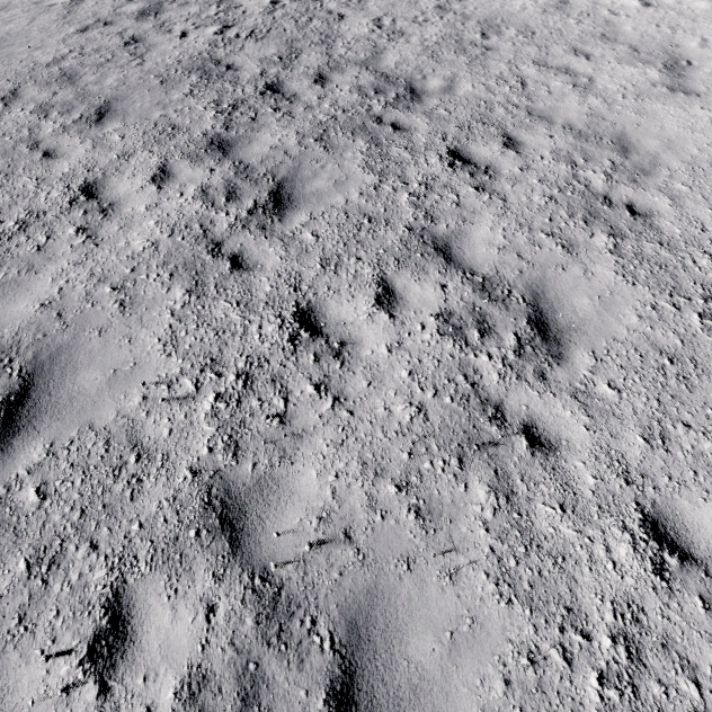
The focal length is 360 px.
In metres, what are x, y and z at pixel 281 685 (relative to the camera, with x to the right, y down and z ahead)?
(-0.57, 2.50, 2.74)

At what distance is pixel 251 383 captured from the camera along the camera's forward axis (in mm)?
3919

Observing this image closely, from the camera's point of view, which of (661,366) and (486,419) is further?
(661,366)

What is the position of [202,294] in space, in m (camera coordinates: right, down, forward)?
(-1.92, -0.77, 4.49)

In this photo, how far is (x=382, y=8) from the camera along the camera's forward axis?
9.78 m

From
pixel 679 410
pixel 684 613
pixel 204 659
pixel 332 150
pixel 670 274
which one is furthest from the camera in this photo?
pixel 332 150

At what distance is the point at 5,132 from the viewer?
20.0ft

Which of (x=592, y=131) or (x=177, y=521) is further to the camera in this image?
(x=592, y=131)

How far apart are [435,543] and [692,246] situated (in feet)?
17.8

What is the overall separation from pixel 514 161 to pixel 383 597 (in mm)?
6501

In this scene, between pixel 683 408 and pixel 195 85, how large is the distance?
31.6ft

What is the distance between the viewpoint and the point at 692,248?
16.5ft

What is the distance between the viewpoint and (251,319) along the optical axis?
4326mm

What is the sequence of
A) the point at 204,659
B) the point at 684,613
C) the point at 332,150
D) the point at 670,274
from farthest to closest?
the point at 332,150 > the point at 670,274 > the point at 684,613 > the point at 204,659

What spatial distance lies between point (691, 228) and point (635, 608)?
16.9ft

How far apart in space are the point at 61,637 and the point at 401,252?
16.8 feet

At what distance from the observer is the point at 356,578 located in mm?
3088

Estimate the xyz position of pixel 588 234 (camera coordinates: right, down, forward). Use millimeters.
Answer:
(3281, -1711, 5097)

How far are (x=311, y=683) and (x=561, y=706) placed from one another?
6.30 ft

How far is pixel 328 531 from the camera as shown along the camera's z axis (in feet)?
10.7

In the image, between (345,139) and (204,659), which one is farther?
(345,139)

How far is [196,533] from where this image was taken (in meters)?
3.20

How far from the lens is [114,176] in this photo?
219 inches
